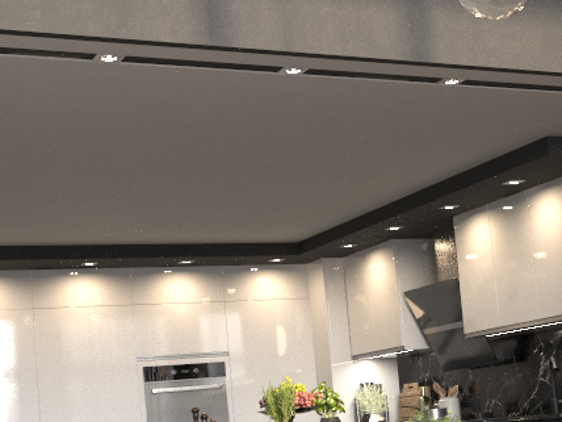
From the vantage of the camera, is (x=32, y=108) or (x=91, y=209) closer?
(x=32, y=108)

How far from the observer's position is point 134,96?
4.86 meters

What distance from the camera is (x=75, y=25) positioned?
410 cm

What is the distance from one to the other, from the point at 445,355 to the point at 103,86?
172 inches

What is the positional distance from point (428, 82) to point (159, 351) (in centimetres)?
454

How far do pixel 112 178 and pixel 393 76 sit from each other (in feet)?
6.72

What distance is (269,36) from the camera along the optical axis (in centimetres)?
439

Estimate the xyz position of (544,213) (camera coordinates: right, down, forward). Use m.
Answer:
(1.58, 0.01, 6.82)

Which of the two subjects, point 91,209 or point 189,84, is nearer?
point 189,84

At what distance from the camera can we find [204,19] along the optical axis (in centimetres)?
430

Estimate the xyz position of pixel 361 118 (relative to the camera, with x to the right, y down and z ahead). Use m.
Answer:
(0.38, -0.43, 5.45)

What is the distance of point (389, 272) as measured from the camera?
860cm

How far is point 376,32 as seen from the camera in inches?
180

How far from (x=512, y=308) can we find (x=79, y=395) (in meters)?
3.37

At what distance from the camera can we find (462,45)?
474 cm

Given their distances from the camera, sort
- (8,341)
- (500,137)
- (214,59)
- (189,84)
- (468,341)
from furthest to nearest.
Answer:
1. (8,341)
2. (468,341)
3. (500,137)
4. (189,84)
5. (214,59)

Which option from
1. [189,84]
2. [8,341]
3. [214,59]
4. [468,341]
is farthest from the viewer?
[8,341]

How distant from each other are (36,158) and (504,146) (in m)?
2.45

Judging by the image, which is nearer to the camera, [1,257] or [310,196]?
[310,196]

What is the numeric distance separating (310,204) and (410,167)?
1067 millimetres

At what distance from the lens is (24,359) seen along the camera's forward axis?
8.49 meters

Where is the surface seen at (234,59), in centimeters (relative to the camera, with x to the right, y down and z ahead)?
(-17, -57, 446)

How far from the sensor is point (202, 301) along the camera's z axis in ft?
29.9
